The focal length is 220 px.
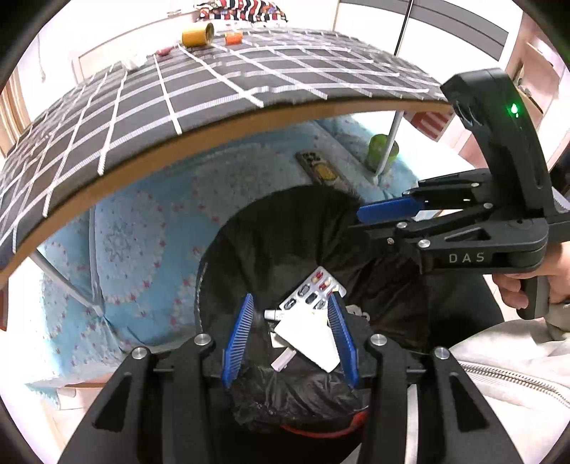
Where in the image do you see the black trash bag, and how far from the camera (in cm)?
(285, 250), 26.8 cm

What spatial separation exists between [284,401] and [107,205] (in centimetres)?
51.6

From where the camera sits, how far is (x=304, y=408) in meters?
0.157

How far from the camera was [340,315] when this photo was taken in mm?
96

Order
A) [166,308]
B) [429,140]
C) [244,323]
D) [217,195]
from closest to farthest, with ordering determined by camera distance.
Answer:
1. [244,323]
2. [166,308]
3. [217,195]
4. [429,140]

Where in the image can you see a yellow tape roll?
[197, 34]

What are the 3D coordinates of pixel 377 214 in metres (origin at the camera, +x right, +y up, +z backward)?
(0.076, 0.026, -0.180)

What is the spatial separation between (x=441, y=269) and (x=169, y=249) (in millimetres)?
379

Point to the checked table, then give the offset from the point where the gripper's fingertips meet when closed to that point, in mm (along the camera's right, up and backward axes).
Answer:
(249, 70), offset (-38, 193, -20)

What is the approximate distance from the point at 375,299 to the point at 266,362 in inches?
6.52

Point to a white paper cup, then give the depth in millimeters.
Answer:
(309,338), 280 millimeters

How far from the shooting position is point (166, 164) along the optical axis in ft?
0.335

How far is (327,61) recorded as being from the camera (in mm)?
193

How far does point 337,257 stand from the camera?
0.988 ft

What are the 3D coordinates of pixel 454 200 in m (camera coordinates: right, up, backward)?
(0.132, 0.036, -0.138)

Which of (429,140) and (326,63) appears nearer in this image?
(326,63)

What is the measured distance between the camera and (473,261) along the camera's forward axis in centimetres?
7.7

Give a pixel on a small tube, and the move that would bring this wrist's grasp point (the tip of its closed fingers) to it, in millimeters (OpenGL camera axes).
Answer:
(273, 313), offset (-25, -68, -181)

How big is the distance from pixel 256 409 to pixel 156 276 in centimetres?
28.2

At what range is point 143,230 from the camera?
1.135 feet

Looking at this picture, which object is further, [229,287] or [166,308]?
[166,308]

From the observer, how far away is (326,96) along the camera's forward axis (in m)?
0.125
